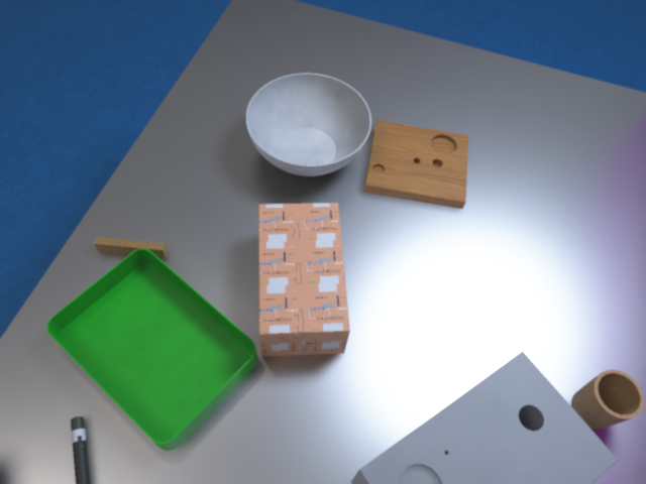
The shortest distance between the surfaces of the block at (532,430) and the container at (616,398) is 3.7 cm.
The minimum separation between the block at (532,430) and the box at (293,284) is 11.8 cm.
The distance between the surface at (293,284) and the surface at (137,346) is 19.7 cm.
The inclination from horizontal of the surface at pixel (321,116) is 46 deg.
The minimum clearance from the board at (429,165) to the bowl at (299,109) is 2.5 cm.
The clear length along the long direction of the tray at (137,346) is 19.7 cm.
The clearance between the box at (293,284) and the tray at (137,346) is 0.5 cm.
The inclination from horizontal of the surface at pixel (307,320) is 0 deg.
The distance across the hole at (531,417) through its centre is 2.5 cm.
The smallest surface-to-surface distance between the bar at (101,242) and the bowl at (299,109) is 17.1 cm.
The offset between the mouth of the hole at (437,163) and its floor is 1.1 cm.
